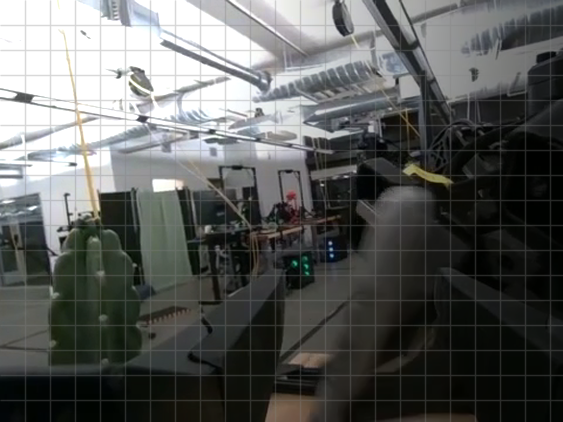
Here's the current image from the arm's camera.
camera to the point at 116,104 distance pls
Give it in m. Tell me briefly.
Roughly 4.98 meters from the viewpoint.
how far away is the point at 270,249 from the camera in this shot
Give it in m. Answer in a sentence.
I'd say 5.44 meters.
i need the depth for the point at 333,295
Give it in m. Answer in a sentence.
The depth is 4.68 meters.
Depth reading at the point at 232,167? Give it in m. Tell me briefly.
Somewhere near 5.90 meters.
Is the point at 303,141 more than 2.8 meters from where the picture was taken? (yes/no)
Yes
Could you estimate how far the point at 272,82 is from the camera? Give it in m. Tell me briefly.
4.99 meters or so.
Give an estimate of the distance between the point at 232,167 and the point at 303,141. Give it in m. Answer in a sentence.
I get 1.20 meters.
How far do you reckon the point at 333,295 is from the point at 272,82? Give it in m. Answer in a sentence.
My estimate is 2.85 meters.
